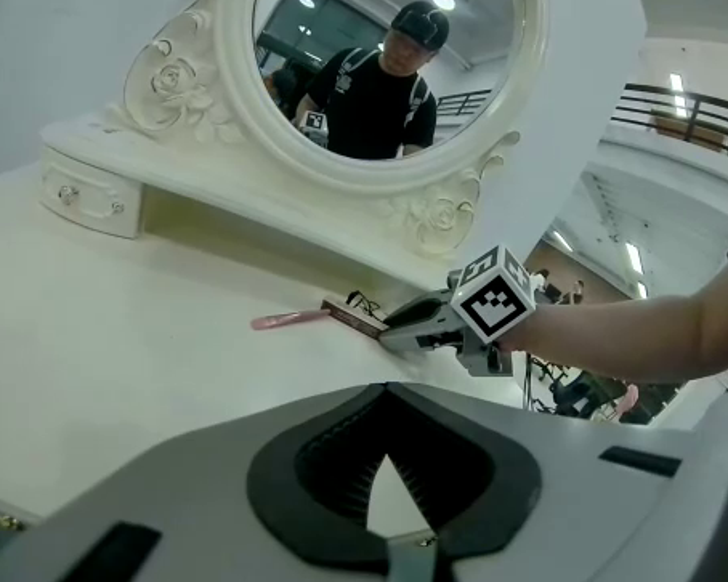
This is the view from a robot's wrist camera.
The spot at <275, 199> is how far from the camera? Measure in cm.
34.4 cm from the camera.
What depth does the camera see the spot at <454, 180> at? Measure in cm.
I'd estimate 41.2 cm.
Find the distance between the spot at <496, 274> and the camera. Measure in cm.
22.1 cm, roughly.
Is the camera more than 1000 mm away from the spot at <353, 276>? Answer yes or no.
No.
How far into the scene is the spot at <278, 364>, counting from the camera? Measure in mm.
The camera is 232 mm from the spot at <278, 364>.
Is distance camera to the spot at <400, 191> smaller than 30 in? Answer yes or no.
Yes.
